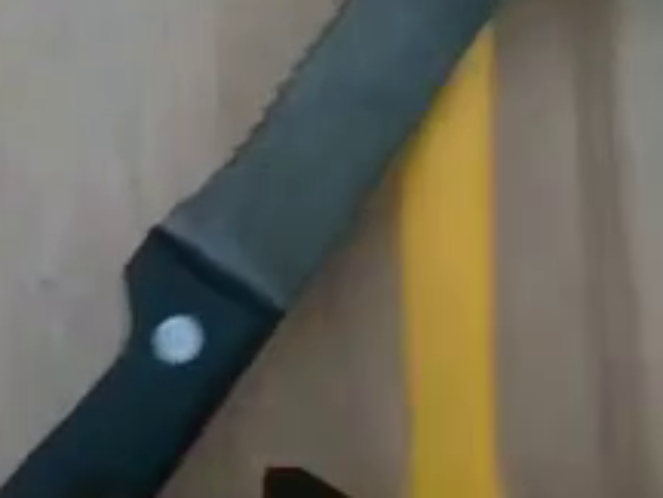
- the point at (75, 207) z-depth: 140 mm.
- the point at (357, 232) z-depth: 139 mm.
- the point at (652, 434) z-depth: 136 mm.
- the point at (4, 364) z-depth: 137 mm.
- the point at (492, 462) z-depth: 121 mm.
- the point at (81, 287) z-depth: 139 mm.
